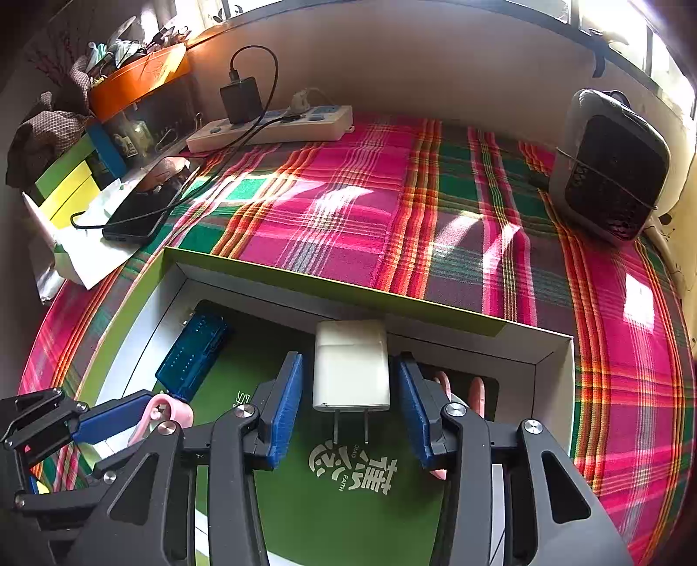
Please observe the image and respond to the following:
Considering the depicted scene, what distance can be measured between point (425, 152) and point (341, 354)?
0.245 metres

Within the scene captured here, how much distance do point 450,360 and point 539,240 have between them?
0.448 feet

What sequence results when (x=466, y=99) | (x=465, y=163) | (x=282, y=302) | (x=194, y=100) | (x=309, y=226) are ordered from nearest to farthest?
(x=282, y=302) < (x=309, y=226) < (x=465, y=163) < (x=466, y=99) < (x=194, y=100)

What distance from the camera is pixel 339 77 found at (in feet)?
1.038

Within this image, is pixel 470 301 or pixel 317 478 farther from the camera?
pixel 470 301

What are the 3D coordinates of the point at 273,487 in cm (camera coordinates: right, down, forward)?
(-3.4, 9.2, 9.8)

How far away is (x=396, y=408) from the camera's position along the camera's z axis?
0.383ft

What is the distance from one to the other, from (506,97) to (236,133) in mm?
379

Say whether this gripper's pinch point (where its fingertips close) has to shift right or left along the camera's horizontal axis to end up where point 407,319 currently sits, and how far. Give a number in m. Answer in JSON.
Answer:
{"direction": "right", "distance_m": 0.027}

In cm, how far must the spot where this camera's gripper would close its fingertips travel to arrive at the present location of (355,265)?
6.7

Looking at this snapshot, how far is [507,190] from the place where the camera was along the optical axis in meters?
0.212

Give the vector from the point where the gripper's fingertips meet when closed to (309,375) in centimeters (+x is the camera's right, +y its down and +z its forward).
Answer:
(-2.0, 0.5, 0.1)

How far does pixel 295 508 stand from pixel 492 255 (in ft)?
0.629

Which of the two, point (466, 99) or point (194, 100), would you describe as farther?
point (194, 100)

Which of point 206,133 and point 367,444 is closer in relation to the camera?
point 367,444

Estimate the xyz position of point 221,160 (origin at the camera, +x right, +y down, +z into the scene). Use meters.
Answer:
(-0.165, -0.174, 0.295)

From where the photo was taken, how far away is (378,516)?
8.8 centimetres

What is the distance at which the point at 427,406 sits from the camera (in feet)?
0.260

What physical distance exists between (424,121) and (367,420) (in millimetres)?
375

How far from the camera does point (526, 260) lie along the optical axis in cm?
16.2

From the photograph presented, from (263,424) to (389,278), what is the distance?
0.373 feet

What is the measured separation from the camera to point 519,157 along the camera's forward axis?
251mm

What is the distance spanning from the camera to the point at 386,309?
0.390ft

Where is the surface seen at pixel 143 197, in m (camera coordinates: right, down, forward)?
(-0.232, -0.108, 0.228)

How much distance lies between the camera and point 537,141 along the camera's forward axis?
0.273 meters

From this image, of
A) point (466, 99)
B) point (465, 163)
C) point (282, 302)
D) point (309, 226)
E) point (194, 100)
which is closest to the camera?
point (282, 302)

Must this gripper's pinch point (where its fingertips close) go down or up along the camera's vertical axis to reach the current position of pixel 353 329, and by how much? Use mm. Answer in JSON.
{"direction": "up", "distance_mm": 20}
